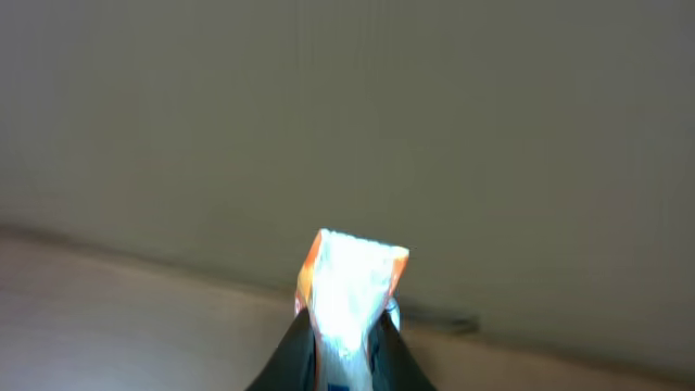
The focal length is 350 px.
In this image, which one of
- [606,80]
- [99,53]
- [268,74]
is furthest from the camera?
[99,53]

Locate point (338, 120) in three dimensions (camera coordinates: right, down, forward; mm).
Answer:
(-5, -66, 310)

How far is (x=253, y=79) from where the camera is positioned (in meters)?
0.306

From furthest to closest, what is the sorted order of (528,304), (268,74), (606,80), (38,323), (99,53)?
(38,323) > (528,304) > (99,53) > (268,74) > (606,80)

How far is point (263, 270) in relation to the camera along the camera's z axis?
17.29 inches

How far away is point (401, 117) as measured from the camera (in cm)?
29.5

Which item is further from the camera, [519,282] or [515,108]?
[519,282]

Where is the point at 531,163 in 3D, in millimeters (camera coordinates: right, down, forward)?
(155, -26, 290)

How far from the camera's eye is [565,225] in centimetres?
31.5

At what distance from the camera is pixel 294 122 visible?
32.1 centimetres

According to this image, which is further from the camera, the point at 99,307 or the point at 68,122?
the point at 99,307

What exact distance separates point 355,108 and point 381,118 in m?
0.024

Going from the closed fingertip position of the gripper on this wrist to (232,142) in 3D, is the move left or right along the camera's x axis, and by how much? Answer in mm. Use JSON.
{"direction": "left", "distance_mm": 109}

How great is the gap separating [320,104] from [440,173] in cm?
12.2

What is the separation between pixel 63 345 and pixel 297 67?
0.398m

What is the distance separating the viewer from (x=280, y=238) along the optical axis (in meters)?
0.402

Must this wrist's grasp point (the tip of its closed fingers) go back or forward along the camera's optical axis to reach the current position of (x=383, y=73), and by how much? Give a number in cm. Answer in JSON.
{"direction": "forward", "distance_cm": 18.2}

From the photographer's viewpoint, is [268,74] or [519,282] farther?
[519,282]

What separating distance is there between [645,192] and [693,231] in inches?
2.30

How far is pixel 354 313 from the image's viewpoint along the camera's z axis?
0.083 metres

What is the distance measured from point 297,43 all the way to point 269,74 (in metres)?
0.037

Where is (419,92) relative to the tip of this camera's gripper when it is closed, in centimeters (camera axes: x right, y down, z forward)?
(6.0, -11.6, 18.4)

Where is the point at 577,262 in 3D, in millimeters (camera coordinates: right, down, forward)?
(222, 64, 333)

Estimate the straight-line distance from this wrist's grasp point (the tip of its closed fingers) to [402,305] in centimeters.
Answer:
34.4

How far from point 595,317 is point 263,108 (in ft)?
1.301

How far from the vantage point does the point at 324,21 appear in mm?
265

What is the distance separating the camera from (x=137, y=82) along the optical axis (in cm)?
33.2
